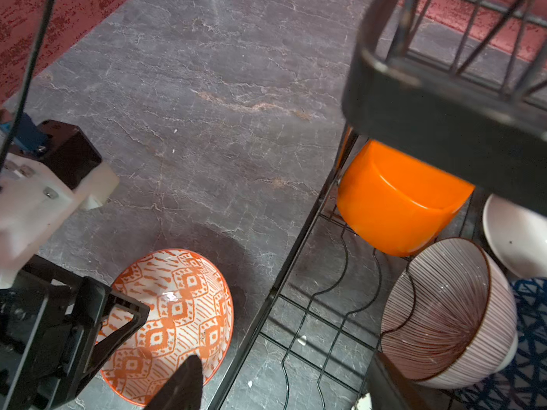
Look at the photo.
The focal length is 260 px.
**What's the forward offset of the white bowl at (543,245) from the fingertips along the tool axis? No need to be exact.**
13 centimeters

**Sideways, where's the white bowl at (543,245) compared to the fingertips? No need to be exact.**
22 centimeters to the right

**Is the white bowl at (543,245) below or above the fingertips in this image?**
above

